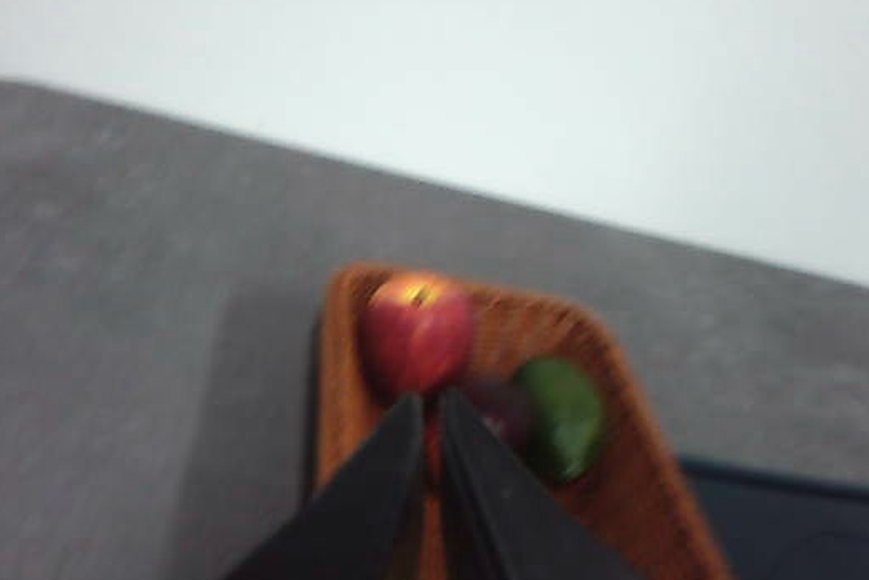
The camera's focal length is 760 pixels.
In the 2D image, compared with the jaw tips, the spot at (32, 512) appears lower.
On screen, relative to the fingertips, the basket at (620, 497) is lower.
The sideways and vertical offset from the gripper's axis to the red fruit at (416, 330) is 0.4 inches to the left and 5.2 inches down.
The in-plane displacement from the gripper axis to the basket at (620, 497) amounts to 4.0 inches to the right and 8.3 inches down.
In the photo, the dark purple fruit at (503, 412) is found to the right of the gripper.
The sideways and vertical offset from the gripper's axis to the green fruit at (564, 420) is 2.8 inches to the right and 6.9 inches down.
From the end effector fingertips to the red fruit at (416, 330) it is 12.1 inches.
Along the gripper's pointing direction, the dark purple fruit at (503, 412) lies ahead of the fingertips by 9.3 inches.
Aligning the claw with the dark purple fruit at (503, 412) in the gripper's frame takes 1.4 inches to the right and 6.2 inches down.
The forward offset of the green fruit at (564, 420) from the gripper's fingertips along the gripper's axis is 10.0 inches.
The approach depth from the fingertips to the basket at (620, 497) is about 9.2 inches.
